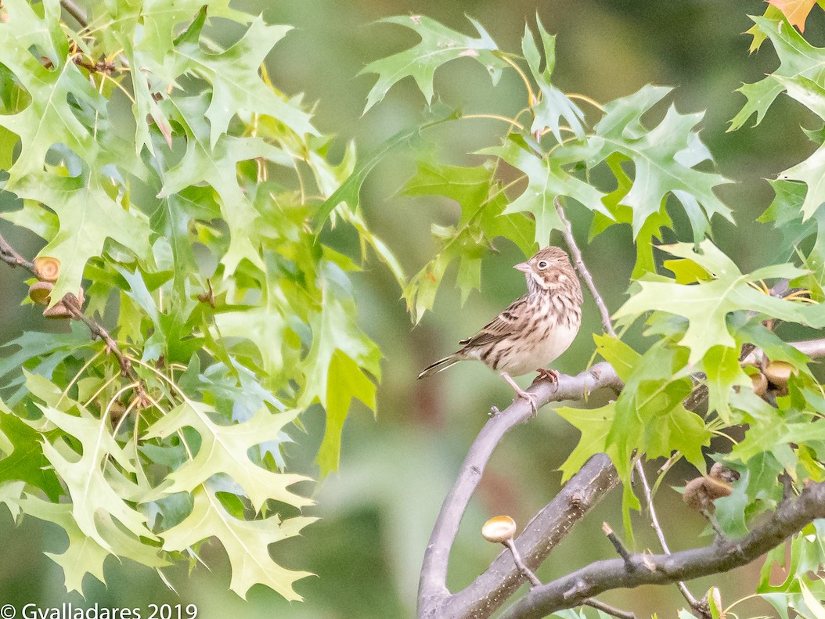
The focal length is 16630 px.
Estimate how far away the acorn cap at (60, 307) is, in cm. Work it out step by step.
Endpoints: (43, 316), (84, 291)
Physical size: about 2.9 cm
Size in pixels = sqrt((84 - 43)^2 + (316 - 291)^2) = 48 px
Depth = focal length * physical size / size in pixels = 16630 * 2.9 / 48 = 1004.7 cm
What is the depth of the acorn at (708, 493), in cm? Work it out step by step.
Endpoints: (682, 493), (732, 493)
Physical size: about 3.0 cm
Size in pixels = 732 - 682 = 50 px
Depth = focal length * physical size / size in pixels = 16630 * 3.0 / 50 = 997.8 cm
